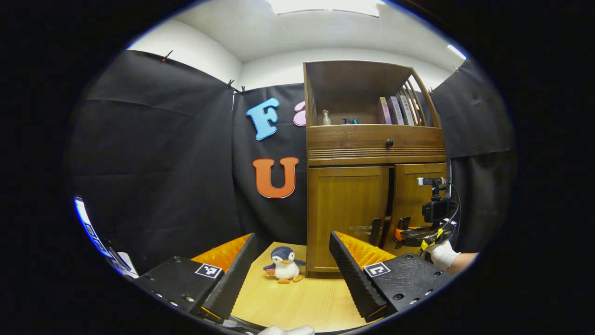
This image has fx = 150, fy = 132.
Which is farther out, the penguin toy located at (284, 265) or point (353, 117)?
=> Point (353, 117).
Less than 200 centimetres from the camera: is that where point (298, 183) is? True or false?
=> True.
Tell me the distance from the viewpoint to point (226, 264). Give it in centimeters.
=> 7.8 centimetres.
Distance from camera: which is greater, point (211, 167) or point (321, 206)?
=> Point (211, 167).
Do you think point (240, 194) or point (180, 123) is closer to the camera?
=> Point (180, 123).
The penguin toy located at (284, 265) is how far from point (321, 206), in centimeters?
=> 35.1 centimetres.
